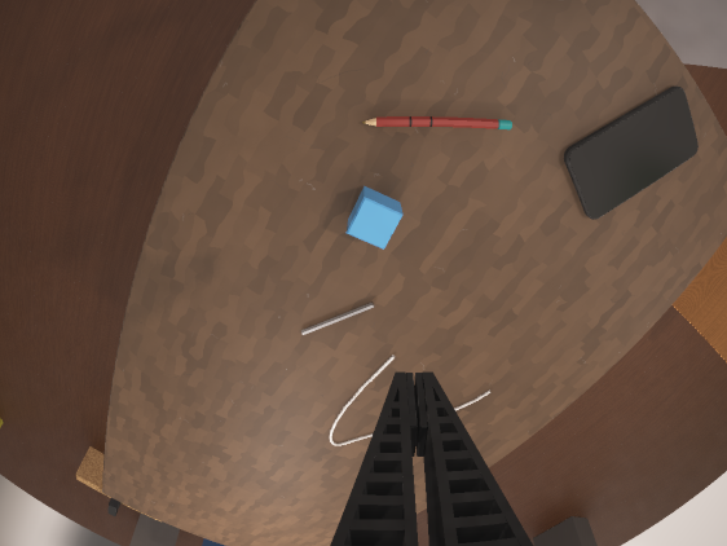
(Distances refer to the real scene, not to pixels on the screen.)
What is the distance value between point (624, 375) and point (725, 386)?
1047 millimetres

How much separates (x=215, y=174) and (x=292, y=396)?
0.816 ft

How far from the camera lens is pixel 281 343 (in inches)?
14.26

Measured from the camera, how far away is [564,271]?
321mm

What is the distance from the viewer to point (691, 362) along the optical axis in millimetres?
1322

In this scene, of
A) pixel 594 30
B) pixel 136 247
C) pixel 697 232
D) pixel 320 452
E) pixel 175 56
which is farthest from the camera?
pixel 136 247

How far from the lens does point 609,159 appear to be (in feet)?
0.853

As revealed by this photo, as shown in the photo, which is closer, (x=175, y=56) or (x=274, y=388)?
(x=274, y=388)

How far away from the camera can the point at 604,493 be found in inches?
75.31

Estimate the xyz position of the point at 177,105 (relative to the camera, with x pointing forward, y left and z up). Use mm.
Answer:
(859, 496, 445)

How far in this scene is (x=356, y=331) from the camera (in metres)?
0.354

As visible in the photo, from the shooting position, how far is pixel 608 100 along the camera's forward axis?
0.798 ft

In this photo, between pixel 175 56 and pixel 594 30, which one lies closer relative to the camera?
pixel 594 30

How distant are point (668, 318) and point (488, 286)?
142.8cm

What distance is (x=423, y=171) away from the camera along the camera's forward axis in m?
0.281

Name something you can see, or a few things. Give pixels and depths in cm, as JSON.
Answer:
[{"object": "phone", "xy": [631, 152], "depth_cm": 25.5}, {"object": "pencil", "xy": [439, 122], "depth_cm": 25.5}, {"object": "cube", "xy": [374, 218], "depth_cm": 26.7}]

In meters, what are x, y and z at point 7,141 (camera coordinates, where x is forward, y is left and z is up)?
(0.855, 1.255, 0.466)

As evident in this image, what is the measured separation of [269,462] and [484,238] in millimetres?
405
